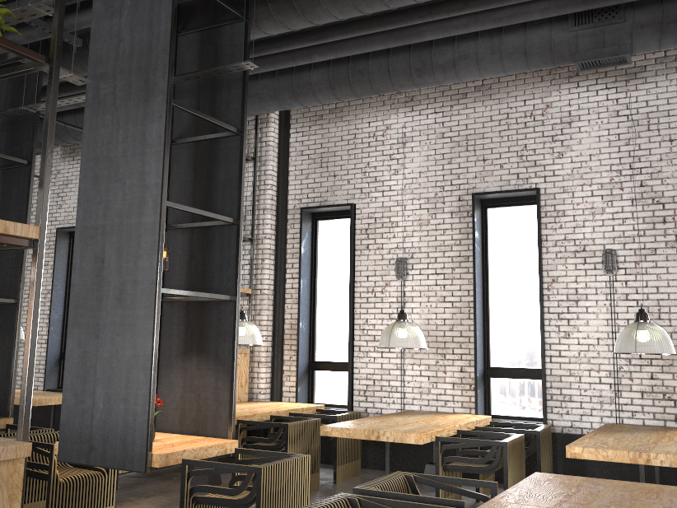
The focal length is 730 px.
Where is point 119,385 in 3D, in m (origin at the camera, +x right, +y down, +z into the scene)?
(-1.53, 0.92, 5.10)

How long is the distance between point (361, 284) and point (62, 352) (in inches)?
226

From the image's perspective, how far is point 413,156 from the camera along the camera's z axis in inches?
368

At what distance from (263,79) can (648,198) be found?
4.53 m

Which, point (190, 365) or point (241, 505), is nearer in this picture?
point (241, 505)

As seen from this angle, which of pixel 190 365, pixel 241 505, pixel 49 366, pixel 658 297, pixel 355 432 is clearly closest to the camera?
pixel 241 505

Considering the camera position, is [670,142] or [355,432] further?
[670,142]

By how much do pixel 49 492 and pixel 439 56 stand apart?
17.7 ft

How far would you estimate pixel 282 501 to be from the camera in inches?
193

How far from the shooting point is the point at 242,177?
19.7 feet

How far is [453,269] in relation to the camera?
8945 millimetres

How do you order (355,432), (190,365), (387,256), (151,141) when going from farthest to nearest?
(387,256)
(355,432)
(190,365)
(151,141)

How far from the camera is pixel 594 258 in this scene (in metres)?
8.20

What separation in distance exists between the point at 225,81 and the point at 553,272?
4.38m

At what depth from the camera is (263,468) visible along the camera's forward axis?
15.5ft

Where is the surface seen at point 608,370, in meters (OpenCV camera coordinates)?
(2.90, 1.25, 8.01)

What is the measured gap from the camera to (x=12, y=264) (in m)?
7.25

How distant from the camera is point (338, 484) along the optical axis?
26.5 ft

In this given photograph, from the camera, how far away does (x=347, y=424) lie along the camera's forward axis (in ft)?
23.1

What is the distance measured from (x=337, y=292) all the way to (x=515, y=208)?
2636 mm

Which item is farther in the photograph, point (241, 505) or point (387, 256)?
point (387, 256)

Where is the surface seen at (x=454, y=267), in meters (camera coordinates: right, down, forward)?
(1.41, 0.17, 8.95)

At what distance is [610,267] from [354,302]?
3185 mm
